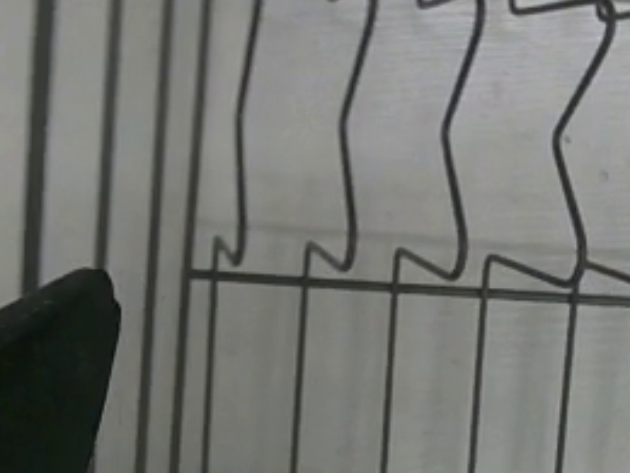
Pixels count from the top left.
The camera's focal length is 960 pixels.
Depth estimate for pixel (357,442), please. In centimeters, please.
35.3
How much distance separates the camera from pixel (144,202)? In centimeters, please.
34.9
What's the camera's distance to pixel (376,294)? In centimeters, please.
34.6
